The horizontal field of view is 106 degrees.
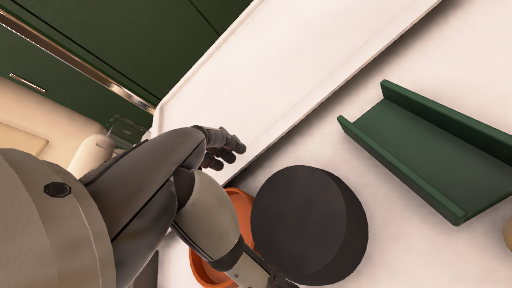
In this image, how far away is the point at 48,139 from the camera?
0.81 meters

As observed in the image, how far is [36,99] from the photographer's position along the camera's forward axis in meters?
0.78

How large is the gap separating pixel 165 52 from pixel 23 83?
1264 millimetres

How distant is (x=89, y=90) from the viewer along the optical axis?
1942 mm

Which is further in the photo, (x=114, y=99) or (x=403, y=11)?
(x=114, y=99)

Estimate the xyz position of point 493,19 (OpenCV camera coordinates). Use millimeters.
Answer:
(208, -109, 169)

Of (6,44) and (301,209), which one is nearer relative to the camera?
(301,209)

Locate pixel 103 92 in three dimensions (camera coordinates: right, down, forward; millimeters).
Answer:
(-1577, -533, 1992)

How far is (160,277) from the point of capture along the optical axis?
10.51 inches

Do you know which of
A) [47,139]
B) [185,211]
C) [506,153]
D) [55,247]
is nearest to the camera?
[55,247]

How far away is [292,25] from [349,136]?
0.912 ft

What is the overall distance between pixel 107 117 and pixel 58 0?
105.4cm

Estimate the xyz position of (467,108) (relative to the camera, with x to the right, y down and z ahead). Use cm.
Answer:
(16.5, -2.8, 15.0)

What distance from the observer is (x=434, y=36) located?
19.4 centimetres

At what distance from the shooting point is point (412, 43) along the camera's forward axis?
20.5 cm

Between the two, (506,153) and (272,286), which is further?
(506,153)

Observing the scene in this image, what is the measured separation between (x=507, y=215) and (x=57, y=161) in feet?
4.26

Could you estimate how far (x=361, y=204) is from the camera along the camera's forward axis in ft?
0.53

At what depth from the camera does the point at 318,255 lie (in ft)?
0.42

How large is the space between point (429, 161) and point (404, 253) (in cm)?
6.9

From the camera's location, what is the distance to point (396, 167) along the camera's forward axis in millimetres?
136

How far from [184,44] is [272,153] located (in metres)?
2.14

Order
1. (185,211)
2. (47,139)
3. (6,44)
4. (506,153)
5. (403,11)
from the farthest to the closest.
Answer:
(6,44) > (47,139) > (403,11) > (506,153) > (185,211)
